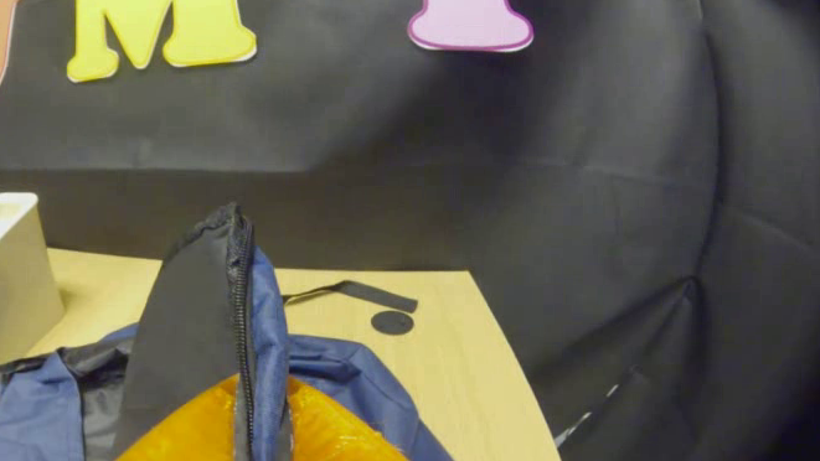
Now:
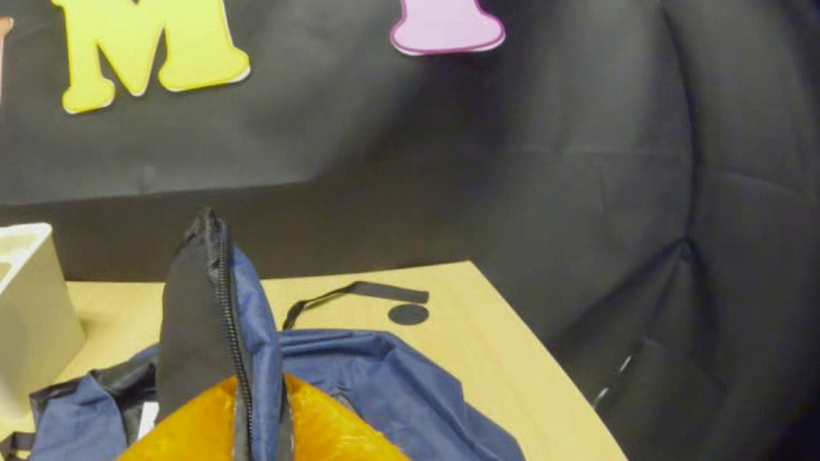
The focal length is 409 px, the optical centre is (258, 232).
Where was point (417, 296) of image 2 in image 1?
[405, 304]
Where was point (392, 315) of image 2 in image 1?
[375, 321]
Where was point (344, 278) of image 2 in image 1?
[332, 275]
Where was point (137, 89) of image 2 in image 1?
[140, 62]
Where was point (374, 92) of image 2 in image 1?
[383, 84]
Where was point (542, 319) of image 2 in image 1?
[532, 340]
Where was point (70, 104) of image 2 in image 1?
[73, 73]
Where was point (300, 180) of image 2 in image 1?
[296, 170]
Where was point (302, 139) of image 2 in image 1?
[302, 127]
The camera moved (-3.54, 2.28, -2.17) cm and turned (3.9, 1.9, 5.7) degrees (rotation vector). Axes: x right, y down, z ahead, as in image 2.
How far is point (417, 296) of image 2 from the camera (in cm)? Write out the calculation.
Match in image 1: (405, 304)
Lens distortion: too large to triangulate
Estimated depth ≈ 55.9 cm
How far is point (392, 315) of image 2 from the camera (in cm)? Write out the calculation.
Match in image 1: (375, 321)
Lens distortion: too large to triangulate
Estimated depth ≈ 52.5 cm
